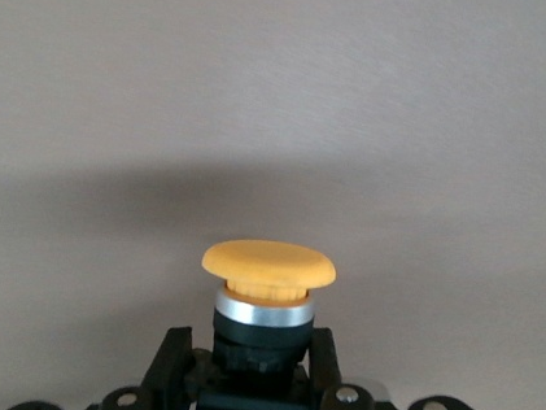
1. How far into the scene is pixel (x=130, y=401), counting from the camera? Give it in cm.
~11.9 cm
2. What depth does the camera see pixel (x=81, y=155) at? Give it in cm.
~21.5 cm
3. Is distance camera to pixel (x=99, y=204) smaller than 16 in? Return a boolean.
true
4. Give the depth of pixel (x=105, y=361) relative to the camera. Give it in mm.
~226 mm
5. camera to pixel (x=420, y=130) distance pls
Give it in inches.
~8.4 in
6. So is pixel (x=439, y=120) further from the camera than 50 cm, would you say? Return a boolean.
false
